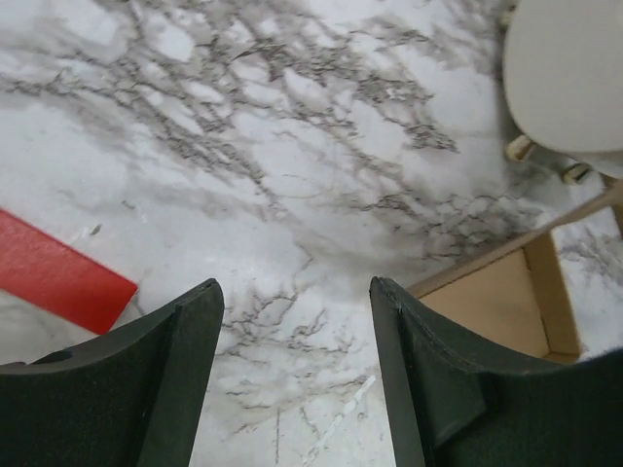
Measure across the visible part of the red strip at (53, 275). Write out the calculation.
True size ≈ 2.9 cm
Opposite edges: (37, 306), (70, 247)
Size in pixels = √((70 - 37)² + (306 - 247)²) = 68 px
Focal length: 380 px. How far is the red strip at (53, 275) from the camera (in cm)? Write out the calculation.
Distance from the camera = focal length · true size / size in pixels = 380 · 2.9 / 68 = 16.2 cm
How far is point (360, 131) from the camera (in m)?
0.292
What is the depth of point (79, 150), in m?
0.189
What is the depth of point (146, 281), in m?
0.200
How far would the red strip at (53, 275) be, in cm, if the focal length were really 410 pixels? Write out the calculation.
Distance from the camera = focal length · true size / size in pixels = 410 · 2.9 / 68 = 17.5 cm
